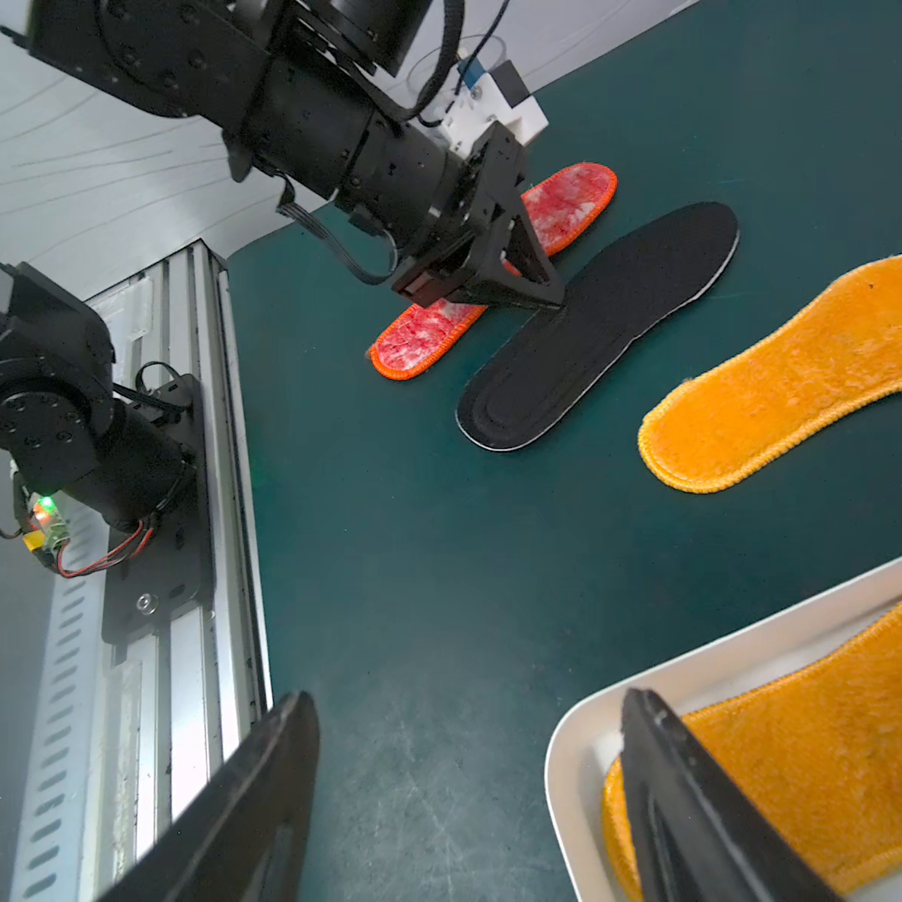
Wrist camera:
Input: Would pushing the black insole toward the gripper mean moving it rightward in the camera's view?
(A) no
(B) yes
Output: (A)
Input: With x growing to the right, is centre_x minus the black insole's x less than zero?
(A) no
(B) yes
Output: (B)
